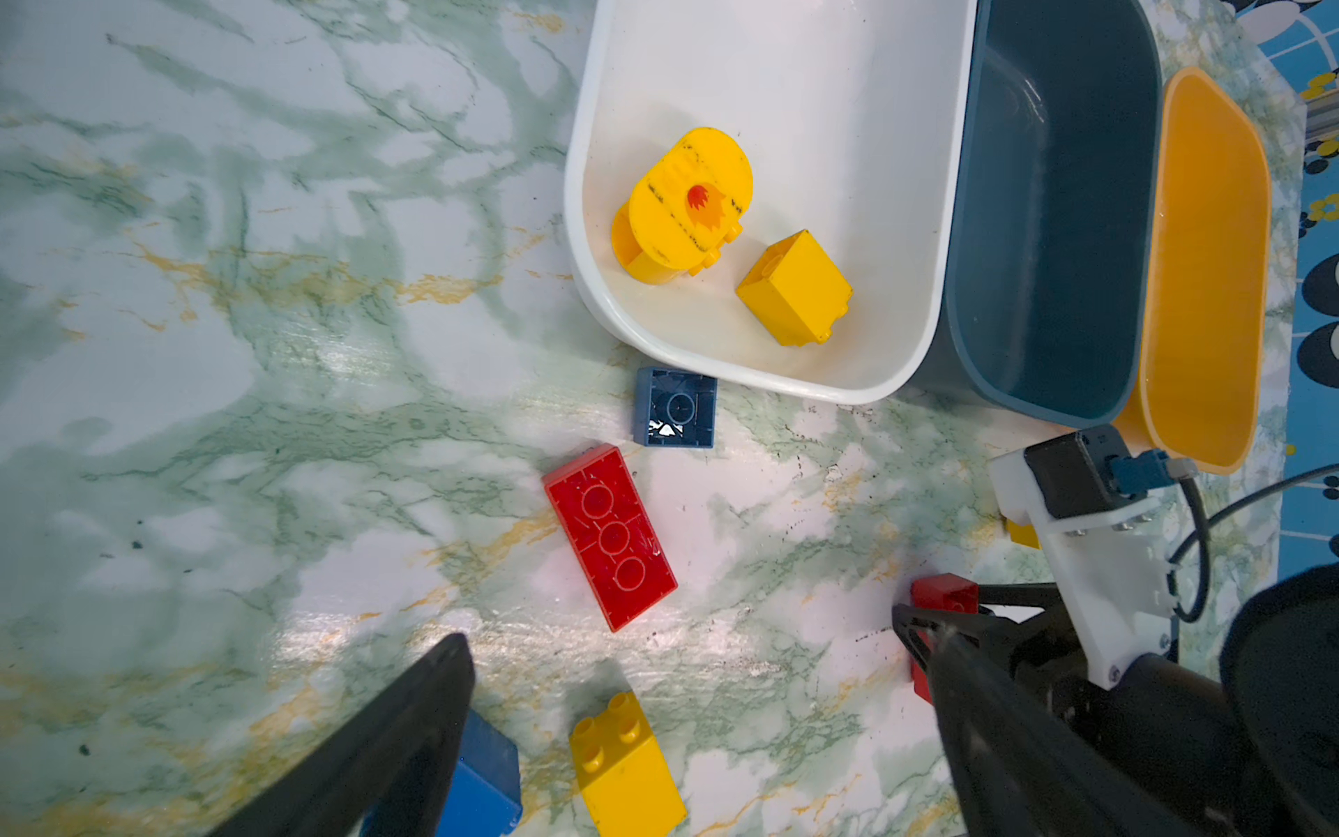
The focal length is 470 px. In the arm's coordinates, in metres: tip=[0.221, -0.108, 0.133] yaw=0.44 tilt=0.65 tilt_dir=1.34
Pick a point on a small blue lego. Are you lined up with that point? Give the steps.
Small blue lego: pixel (676, 396)
Where the gripper would land if it went straight down: (580, 532)
Gap right in the picture ≈ 0.043 m
Gap up in the picture ≈ 0.052 m
Picture right, in the arm's axes = (cos(yaw), sin(yaw)) = (cos(0.44), sin(0.44)) = (0.905, 0.426)
Picture up, in the arm's axes = (-sin(yaw), cos(yaw)) = (-0.426, 0.905)
Move = gap right · picture right + gap up · picture up = 0.043 · (0.905, 0.426) + 0.052 · (-0.426, 0.905) = (0.017, 0.065) m
Goal = tip + move = (0.221, -0.108) + (0.017, 0.065) = (0.238, -0.043) m
Distance to move = √(0.017² + 0.065²) = 0.067 m
Lined up (within 0.02 m)? 0.067 ≥ 0.02, so no
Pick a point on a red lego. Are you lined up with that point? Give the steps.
Red lego: pixel (593, 492)
Where the gripper would land if it went straight down: (580, 532)
Gap right in the picture ≈ 0.005 m
Gap up in the picture ≈ 0.014 m
Picture right, in the arm's axes = (cos(yaw), sin(yaw)) = (cos(0.44), sin(0.44)) = (0.905, 0.426)
Picture up, in the arm's axes = (-sin(yaw), cos(yaw)) = (-0.426, 0.905)
Move = gap right · picture right + gap up · picture up = 0.005 · (0.905, 0.426) + 0.014 · (-0.426, 0.905) = (-0.001, 0.015) m
Goal = tip + move = (0.221, -0.108) + (-0.001, 0.015) = (0.220, -0.093) m
Distance to move = √((-0.001)² + 0.015²) = 0.015 m
Lined up (within 0.02 m)? 0.015 < 0.02, so yes
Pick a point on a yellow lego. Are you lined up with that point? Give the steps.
Yellow lego: pixel (625, 780)
Where the gripper would land if it went straight down: (580, 532)
Gap right in the picture ≈ 0.015 m
Gap up in the picture ≈ -0.090 m
Picture right, in the arm's axes = (cos(yaw), sin(yaw)) = (cos(0.44), sin(0.44)) = (0.905, 0.426)
Picture up, in the arm's axes = (-sin(yaw), cos(yaw)) = (-0.426, 0.905)
Move = gap right · picture right + gap up · picture up = 0.015 · (0.905, 0.426) + (-0.090) · (-0.426, 0.905) = (0.052, -0.075) m
Goal = tip + move = (0.221, -0.108) + (0.052, -0.075) = (0.273, -0.183) m
Distance to move = √(0.052² + (-0.075)²) = 0.091 m
Lined up (within 0.02 m)? 0.091 ≥ 0.02, so no
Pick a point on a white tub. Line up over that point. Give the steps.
White tub: pixel (834, 82)
Where the gripper would land if it went straight down: (580, 532)
Gap right in the picture ≈ 0.140 m
Gap up in the picture ≈ 0.215 m
Picture right, in the arm's axes = (cos(yaw), sin(yaw)) = (cos(0.44), sin(0.44)) = (0.905, 0.426)
Picture up, in the arm's axes = (-sin(yaw), cos(yaw)) = (-0.426, 0.905)
Move = gap right · picture right + gap up · picture up = 0.140 · (0.905, 0.426) + 0.215 · (-0.426, 0.905) = (0.035, 0.254) m
Goal = tip + move = (0.221, -0.108) + (0.035, 0.254) = (0.256, 0.146) m
Distance to move = √(0.035² + 0.254²) = 0.256 m
Lined up to begin with (within 0.02 m)? 0.256 ≥ 0.02, so no
